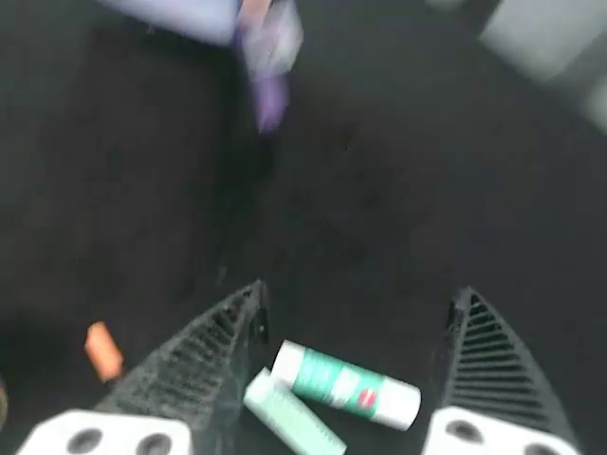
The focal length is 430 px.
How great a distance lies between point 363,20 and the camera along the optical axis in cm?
38.6

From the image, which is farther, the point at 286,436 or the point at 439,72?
the point at 439,72

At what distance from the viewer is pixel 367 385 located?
0.255m

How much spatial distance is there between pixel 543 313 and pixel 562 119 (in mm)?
179

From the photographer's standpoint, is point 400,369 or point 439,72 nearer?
point 400,369

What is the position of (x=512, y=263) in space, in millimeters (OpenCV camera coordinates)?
(152, 30, 306)

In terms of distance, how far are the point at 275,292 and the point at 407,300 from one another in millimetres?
87

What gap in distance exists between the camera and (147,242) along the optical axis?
0.278m

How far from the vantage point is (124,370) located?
0.248 meters

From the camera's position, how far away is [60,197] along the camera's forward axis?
0.934ft

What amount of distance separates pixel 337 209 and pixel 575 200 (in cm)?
19.1

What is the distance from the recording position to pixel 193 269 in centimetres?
27.3

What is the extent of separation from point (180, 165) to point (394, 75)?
0.194m

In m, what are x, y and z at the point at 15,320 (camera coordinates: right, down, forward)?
(-0.164, 0.058, 0.252)

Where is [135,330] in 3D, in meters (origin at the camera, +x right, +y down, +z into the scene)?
(-0.096, 0.064, 0.255)

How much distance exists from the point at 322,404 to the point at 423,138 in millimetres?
211

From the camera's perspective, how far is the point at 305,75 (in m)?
0.352

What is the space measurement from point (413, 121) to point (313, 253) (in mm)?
144

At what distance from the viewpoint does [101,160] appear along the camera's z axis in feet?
0.975

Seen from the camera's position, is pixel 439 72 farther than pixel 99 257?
Yes

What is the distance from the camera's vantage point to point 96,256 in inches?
10.69
